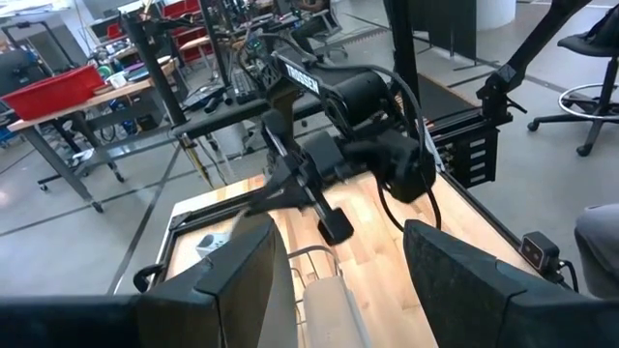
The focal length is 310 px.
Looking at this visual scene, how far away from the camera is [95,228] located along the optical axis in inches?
107.03

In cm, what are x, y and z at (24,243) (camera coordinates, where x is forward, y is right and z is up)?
(283.1, -262.6, -60.3)

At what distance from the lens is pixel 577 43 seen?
5.873 ft

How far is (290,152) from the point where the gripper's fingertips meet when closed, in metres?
0.288

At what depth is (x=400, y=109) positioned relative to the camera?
0.397 metres

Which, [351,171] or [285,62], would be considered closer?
[351,171]

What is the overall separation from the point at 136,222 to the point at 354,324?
272.2 centimetres

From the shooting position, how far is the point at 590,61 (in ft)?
8.884

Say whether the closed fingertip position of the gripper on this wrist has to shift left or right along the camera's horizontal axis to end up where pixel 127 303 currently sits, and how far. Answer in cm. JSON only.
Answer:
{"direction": "left", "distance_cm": 3.1}

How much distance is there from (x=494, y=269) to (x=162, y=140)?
354.9 cm

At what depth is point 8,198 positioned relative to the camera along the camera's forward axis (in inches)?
147.33

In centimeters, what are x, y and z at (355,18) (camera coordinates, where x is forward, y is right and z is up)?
(477.6, 66.0, 242.5)

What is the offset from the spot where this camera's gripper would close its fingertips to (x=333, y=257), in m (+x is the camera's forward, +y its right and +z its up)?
(0.545, 0.033, -0.149)

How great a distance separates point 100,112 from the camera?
10.350ft

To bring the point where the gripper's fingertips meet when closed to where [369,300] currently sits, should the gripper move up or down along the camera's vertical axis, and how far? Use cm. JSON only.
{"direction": "down", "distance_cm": 20.1}

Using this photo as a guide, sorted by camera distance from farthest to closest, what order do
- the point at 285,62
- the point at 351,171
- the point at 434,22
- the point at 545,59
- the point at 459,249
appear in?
the point at 434,22 > the point at 545,59 > the point at 285,62 > the point at 351,171 > the point at 459,249

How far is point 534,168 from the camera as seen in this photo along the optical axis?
188.3 cm

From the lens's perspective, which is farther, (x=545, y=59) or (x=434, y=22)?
(x=434, y=22)

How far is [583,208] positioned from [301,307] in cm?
171.6

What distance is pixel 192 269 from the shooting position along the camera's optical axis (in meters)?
0.068

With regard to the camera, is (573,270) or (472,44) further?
(472,44)

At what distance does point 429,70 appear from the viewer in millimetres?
3534

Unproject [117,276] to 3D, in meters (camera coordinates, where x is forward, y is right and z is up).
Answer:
(2.126, -1.334, -0.684)

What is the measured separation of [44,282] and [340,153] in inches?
113.30

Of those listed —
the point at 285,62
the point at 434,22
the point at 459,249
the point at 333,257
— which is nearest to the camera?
the point at 459,249

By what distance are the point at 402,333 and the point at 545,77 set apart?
10.214 feet

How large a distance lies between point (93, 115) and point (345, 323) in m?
3.665
